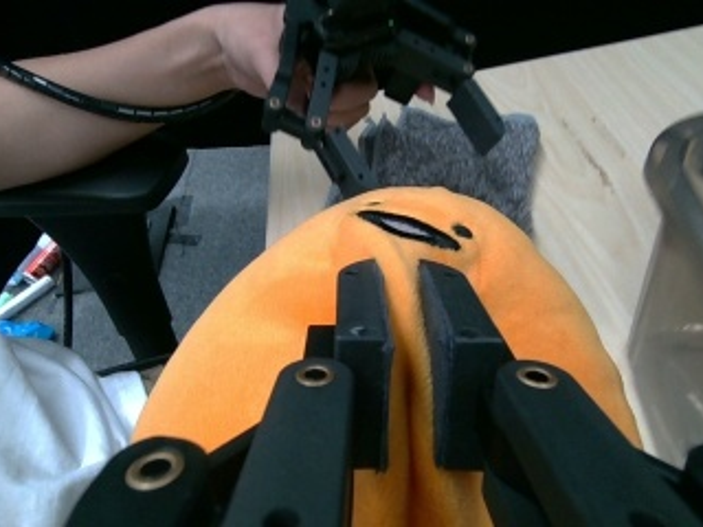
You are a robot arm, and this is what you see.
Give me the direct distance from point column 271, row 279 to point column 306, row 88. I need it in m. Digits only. 0.174
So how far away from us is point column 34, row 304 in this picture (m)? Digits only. 1.325
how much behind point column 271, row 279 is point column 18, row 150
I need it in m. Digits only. 0.236
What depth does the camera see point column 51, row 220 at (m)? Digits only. 0.412
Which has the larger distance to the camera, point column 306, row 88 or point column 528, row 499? point column 306, row 88
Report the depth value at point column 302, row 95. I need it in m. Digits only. 0.256
